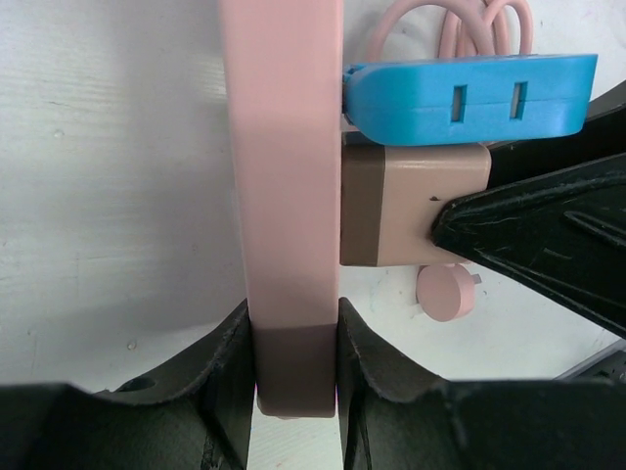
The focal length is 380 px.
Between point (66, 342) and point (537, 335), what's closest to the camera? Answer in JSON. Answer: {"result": "point (66, 342)"}
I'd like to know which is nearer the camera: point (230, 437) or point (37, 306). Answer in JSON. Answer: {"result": "point (230, 437)"}
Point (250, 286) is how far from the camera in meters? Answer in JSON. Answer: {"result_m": 0.106}
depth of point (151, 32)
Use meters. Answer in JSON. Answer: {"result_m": 0.141}
